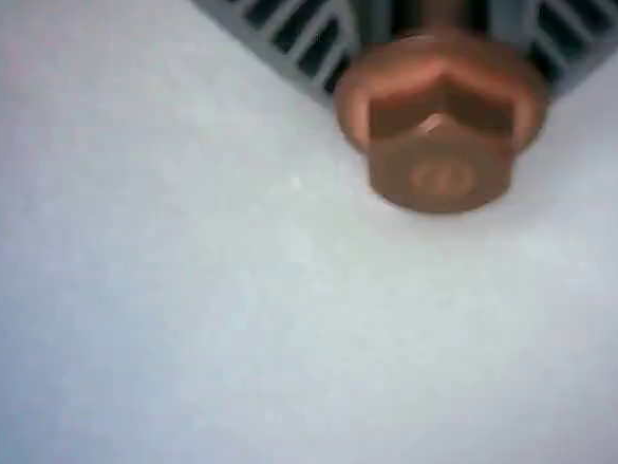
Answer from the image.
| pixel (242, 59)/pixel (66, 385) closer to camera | pixel (242, 59) |
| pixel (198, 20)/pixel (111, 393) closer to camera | pixel (198, 20) |
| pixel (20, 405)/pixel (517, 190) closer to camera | pixel (517, 190) |
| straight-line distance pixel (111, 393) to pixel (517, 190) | 12.0 centimeters |
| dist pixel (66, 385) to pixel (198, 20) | 10.6 centimeters |
